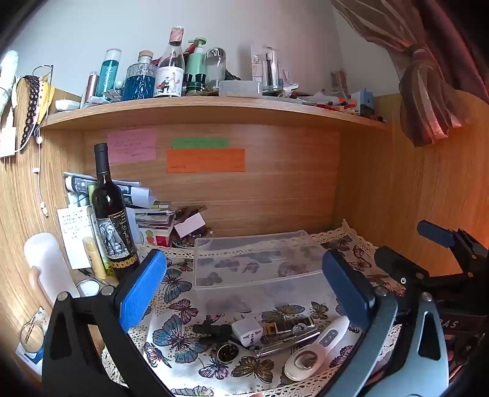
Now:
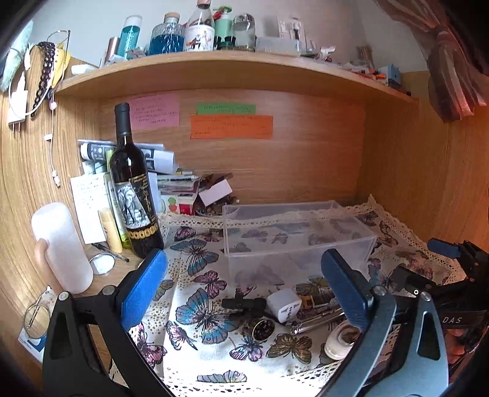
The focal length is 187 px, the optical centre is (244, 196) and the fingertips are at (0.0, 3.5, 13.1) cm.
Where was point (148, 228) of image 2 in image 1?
[128, 259]
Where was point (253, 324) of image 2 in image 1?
[218, 348]
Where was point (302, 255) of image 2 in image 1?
[271, 284]
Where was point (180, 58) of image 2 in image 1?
[150, 104]
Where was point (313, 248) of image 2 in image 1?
[281, 277]
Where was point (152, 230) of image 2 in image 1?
[131, 260]
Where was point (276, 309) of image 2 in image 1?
[239, 335]
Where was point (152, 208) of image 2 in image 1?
[131, 240]
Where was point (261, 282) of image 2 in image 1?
[230, 309]
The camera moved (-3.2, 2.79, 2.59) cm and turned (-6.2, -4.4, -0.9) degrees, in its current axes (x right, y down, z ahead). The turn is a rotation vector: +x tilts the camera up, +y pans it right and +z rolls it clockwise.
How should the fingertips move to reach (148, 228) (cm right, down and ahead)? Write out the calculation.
In image 1: (128, 259)
Lens distortion: too large to triangulate
Depth ≈ 30.5 cm
Right of the camera ≈ -17.4 cm
Down from the camera ≈ 5.7 cm
Offset = (right, down, depth) - fingertips = (-17.4, 5.7, 30.5) - (0.0, 3.5, 13.1) = (-17.4, 2.2, 17.4) cm
Between the fingers? no
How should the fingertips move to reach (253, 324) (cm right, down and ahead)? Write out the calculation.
In image 1: (218, 348)
Lens distortion: too large to triangulate
Depth ≈ 19.8 cm
Right of the camera ≈ 1.1 cm
Down from the camera ≈ 16.3 cm
Offset = (right, down, depth) - fingertips = (1.1, 16.3, 19.8) - (0.0, 3.5, 13.1) = (1.1, 12.8, 6.7) cm
Between the fingers? no
